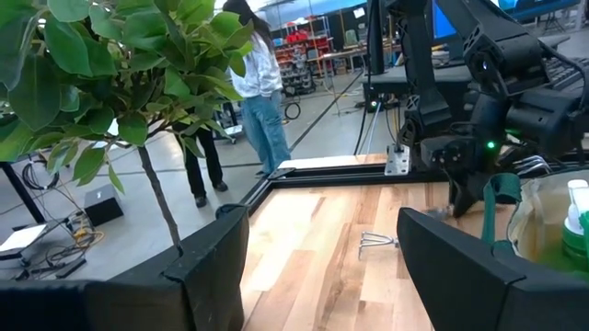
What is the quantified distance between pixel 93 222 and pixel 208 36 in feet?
11.329

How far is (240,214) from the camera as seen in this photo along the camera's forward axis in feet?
0.322

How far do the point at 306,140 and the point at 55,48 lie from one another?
3.466 meters

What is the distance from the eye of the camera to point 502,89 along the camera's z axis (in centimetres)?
39.1

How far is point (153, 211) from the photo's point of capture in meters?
3.008

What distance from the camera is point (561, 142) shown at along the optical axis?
356 millimetres

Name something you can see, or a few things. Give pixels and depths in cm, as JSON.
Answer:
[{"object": "table", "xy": [308, 234], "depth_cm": 55.3}]

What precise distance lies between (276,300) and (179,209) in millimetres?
2699

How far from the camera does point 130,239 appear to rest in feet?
8.501

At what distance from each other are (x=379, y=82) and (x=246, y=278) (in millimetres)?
864

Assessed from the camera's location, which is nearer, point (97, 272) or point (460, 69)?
point (460, 69)

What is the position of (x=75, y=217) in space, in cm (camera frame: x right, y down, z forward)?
(-226.2, 50.4, 301.7)

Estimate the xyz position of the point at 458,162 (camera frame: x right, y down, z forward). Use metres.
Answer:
(0.240, -0.009, 0.441)

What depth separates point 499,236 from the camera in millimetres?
442

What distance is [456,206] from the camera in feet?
1.610

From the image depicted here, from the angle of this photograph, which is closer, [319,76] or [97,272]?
[97,272]

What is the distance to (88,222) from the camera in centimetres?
294.9

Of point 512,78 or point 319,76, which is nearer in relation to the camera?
point 512,78
